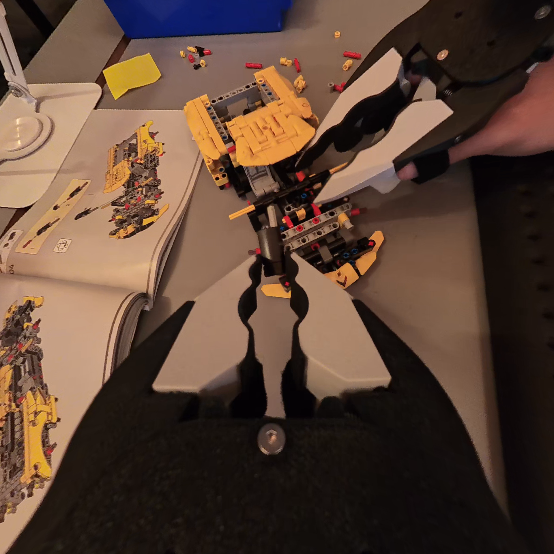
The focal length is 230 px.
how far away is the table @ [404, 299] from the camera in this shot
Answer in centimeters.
20.4

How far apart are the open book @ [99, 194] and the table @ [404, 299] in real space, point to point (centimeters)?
35.5

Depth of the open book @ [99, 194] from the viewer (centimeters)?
27.9

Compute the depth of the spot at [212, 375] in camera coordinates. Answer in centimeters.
6.6

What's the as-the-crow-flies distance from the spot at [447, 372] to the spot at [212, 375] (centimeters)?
19.6

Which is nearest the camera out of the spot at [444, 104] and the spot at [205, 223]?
spot at [444, 104]

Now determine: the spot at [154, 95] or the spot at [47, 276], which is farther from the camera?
spot at [154, 95]

